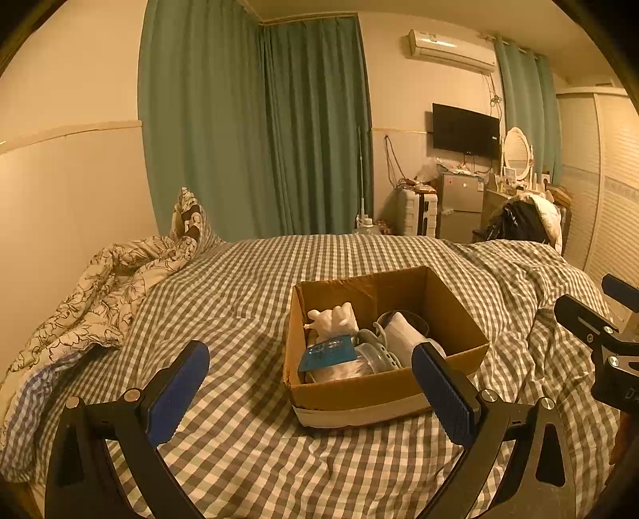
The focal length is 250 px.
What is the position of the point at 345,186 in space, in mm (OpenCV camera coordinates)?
(333, -839, 2248)

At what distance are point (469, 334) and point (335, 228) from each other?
222.4 centimetres

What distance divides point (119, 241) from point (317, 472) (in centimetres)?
76.8

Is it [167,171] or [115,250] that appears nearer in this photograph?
[115,250]

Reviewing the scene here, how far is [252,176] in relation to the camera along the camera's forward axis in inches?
67.85

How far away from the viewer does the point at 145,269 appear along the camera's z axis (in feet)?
1.69

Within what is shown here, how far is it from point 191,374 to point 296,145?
2380mm

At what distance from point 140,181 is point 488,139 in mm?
2636

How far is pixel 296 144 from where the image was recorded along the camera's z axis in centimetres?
210.5

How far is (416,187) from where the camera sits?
1750 millimetres

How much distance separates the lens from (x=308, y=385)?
0.676 feet

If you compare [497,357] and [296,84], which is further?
[296,84]

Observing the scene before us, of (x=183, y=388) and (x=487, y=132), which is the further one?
(x=487, y=132)

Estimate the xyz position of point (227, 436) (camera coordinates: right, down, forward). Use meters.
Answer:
(-0.081, 0.161, 0.194)

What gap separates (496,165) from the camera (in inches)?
67.31

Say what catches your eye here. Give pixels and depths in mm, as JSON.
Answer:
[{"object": "cardboard box", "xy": [383, 383], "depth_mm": 206}, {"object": "white figurine", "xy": [334, 317], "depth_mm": 355}, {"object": "checked bed", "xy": [240, 288], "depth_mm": 538}]

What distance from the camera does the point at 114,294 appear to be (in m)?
0.46

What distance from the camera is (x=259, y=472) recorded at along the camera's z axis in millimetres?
166
